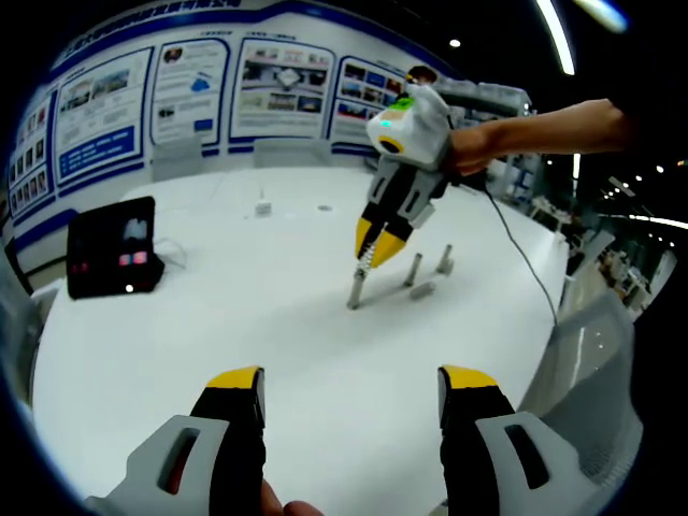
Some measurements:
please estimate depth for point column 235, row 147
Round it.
About 173 centimetres

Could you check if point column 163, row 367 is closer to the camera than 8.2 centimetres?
No

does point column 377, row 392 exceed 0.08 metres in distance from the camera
Yes

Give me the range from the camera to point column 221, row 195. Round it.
About 60 centimetres

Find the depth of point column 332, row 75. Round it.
About 173 centimetres

